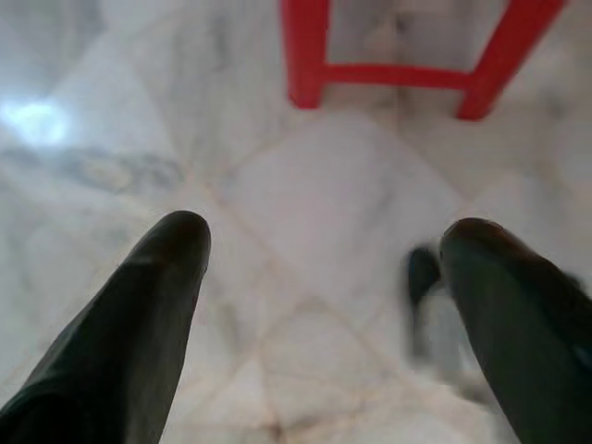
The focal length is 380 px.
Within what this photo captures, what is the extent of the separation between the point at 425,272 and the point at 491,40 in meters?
0.331

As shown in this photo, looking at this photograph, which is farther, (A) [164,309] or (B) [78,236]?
(B) [78,236]

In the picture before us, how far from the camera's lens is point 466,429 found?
1.968 feet

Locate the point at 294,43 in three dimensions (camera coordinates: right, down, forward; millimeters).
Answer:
(-7, -232, 481)

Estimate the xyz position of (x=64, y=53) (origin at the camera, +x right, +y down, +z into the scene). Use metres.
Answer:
(-0.499, -0.357, 0.779)

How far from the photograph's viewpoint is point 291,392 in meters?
0.635

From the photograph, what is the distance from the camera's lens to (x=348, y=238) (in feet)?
2.072

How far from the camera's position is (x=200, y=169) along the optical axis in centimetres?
66.5

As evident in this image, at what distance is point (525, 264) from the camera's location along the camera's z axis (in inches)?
2.89

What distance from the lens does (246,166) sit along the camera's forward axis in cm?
65.5

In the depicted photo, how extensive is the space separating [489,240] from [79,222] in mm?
759

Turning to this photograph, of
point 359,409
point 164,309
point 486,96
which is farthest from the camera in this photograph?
point 359,409

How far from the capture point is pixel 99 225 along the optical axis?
68.5 cm

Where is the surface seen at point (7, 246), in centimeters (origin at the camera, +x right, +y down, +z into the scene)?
(-56.5, 4.7, 71.2)

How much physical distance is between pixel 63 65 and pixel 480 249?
932mm

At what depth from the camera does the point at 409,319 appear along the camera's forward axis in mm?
616

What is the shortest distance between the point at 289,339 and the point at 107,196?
42.2 cm

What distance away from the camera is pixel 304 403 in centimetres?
63.2

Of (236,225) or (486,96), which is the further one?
(236,225)

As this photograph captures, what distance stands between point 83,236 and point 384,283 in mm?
553

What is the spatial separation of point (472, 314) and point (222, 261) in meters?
0.596

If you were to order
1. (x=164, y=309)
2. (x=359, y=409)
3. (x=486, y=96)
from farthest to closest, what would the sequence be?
(x=359, y=409) > (x=486, y=96) > (x=164, y=309)
